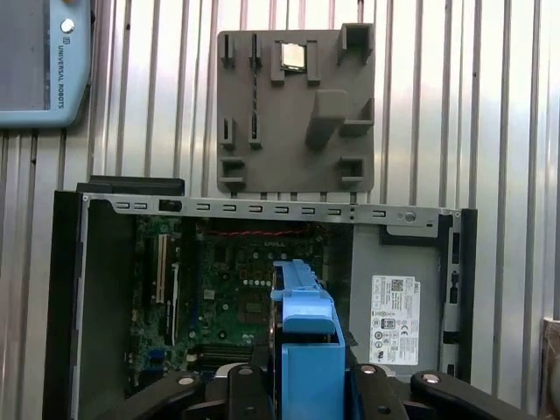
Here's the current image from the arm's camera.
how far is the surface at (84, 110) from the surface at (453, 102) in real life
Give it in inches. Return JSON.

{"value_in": 19.8}

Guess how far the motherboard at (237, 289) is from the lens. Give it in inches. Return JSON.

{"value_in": 17.5}

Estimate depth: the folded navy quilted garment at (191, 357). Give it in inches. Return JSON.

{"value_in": null}

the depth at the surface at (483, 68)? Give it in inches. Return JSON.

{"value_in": 18.4}

